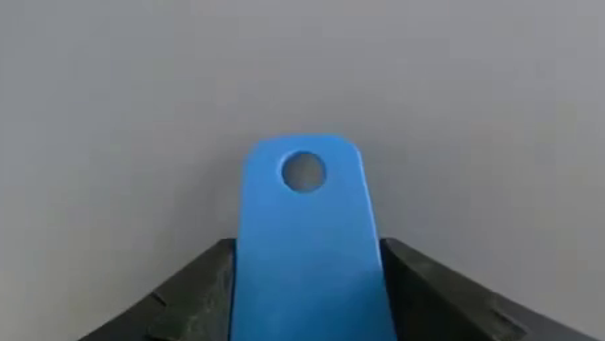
<question>how far away is the surface at 84,41 from the camera in this shot
Roughly is fine.</question>
<answer>13 centimetres</answer>
<question>please estimate depth for the surface at 32,51
Roughly is fine.</question>
<answer>13 centimetres</answer>
<question>I'm trying to figure out if the surface at 530,337 or the surface at 227,308 is closer to the camera. Which?</question>
<answer>the surface at 530,337</answer>
<question>Tell me the distance from the camera to the surface at 4,88. Roughly is fine.</question>
<answer>12 centimetres</answer>
